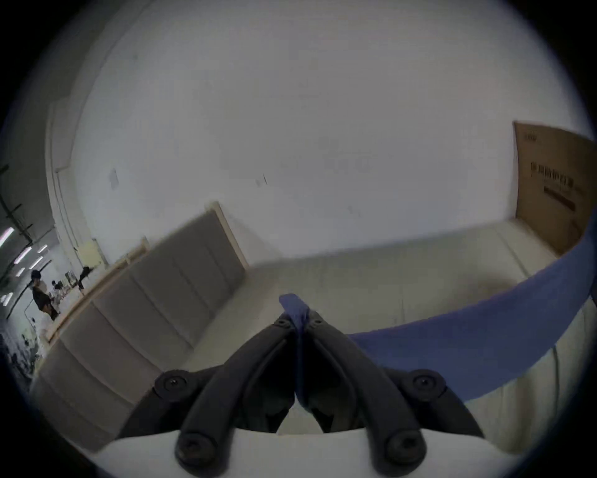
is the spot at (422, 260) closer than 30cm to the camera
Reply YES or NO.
NO

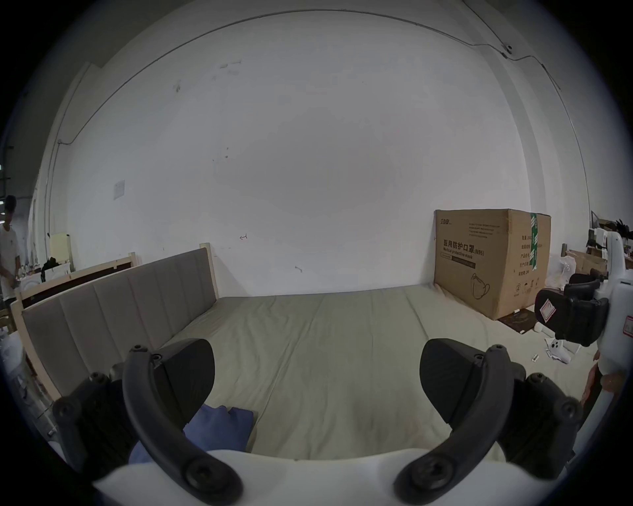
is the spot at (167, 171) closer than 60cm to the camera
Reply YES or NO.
NO

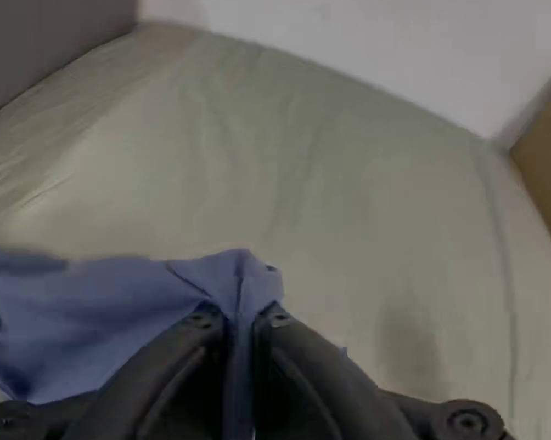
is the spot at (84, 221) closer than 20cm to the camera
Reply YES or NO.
NO

